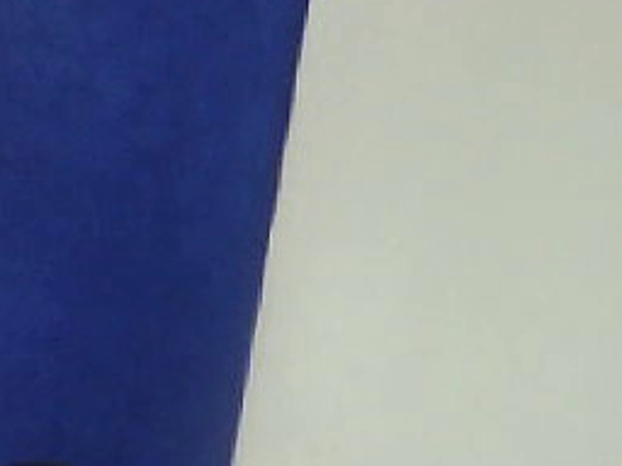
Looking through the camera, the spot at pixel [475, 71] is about 42.1 centimetres away.
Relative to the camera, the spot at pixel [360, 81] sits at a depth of 43.3 centimetres.
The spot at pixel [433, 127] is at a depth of 42.4 centimetres.
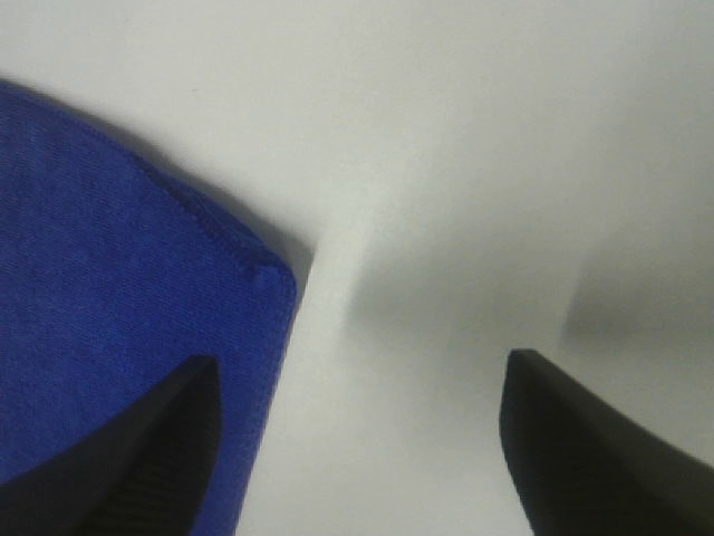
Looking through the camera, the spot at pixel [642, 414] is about 14.8 centimetres away.
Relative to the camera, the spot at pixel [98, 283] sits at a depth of 19.8 centimetres.
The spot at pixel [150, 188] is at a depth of 18.2 centimetres.
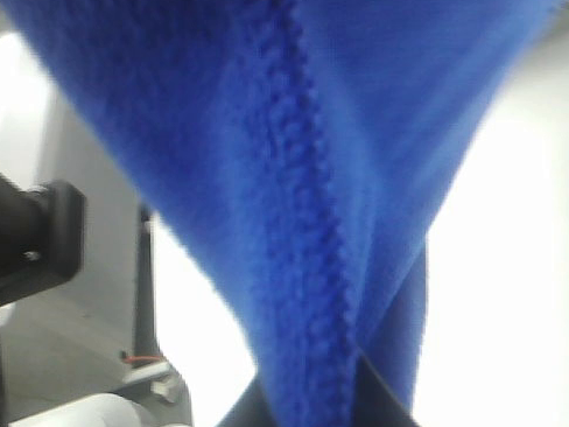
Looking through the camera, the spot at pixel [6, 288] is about 49.5 centimetres away.
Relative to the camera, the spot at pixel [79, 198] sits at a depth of 53.0 centimetres.
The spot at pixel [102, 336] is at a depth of 107.5 centimetres.
